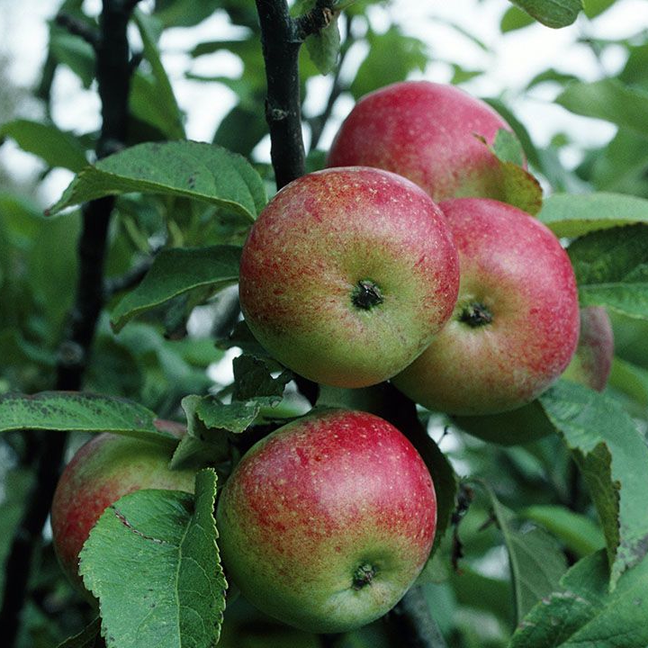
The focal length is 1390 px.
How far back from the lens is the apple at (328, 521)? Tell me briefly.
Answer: It's about 420 millimeters away.
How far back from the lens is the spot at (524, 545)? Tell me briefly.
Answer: It's about 528 millimeters away.
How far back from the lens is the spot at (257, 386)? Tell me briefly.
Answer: It's about 452 millimeters away.
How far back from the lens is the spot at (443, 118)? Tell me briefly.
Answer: It's about 515 millimeters away.
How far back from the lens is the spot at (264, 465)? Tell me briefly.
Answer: It's about 430 millimeters away.
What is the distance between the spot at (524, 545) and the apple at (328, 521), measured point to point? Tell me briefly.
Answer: Estimated: 132 millimeters.
